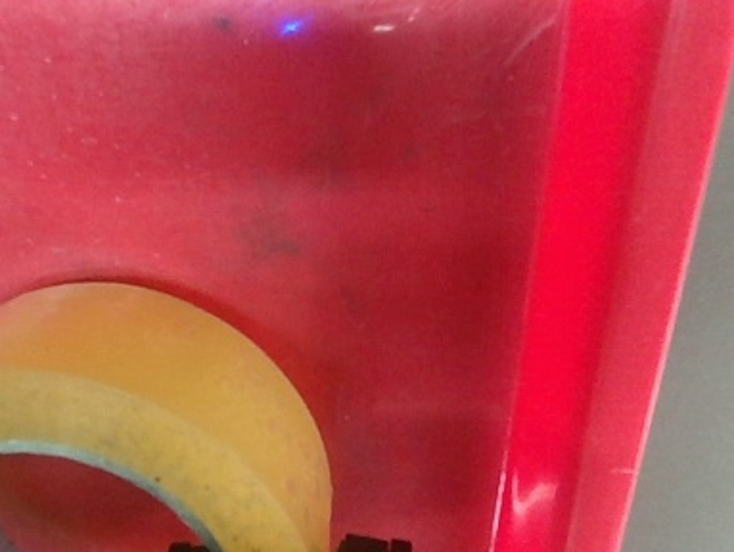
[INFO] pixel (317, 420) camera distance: 0.20 metres.
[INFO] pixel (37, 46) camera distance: 0.16 metres.
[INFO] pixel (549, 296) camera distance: 0.18 metres.
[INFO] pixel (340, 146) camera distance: 0.17 metres.
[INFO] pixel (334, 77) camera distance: 0.17 metres.
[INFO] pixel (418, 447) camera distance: 0.20 metres.
